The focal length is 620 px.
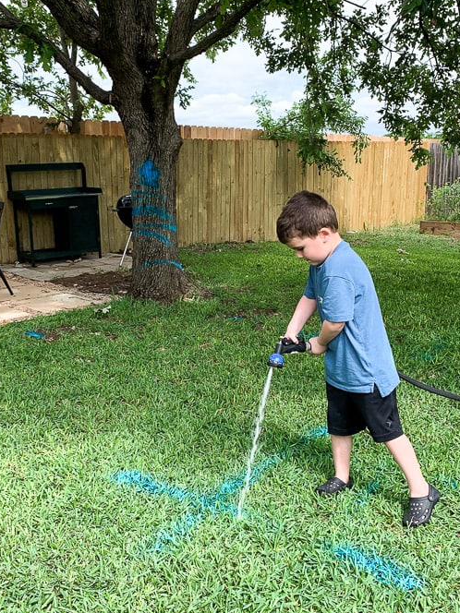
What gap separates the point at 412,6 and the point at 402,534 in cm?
356

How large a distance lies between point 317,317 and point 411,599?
4284mm

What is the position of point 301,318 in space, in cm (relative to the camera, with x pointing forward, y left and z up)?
(268, -30, -5)

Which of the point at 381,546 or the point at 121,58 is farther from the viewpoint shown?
the point at 121,58

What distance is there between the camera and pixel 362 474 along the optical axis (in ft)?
9.77

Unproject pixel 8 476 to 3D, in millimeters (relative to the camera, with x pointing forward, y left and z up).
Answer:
(2867, 1038, -800)

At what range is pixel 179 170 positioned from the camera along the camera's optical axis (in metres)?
10.8

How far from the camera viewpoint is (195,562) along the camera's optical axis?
227 cm

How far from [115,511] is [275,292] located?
186 inches

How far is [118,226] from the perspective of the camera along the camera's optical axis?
34.0ft

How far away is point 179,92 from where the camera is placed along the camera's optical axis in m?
11.0

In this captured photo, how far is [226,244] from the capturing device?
11.4 m

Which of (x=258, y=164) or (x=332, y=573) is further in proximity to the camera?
(x=258, y=164)

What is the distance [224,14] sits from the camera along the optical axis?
6.69 meters

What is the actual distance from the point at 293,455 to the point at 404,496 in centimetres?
59

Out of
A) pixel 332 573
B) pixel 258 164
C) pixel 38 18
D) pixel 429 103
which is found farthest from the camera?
pixel 258 164

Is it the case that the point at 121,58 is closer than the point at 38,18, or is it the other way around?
the point at 121,58

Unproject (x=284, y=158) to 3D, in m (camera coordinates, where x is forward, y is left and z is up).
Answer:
(12.34, -1.04, 2.88)

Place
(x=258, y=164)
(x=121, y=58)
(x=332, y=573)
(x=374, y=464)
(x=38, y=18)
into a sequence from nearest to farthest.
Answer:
(x=332, y=573) → (x=374, y=464) → (x=121, y=58) → (x=38, y=18) → (x=258, y=164)

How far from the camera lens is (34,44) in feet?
19.1

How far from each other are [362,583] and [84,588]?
975mm

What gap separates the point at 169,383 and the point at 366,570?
2.19m

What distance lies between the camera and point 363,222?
14.2 meters
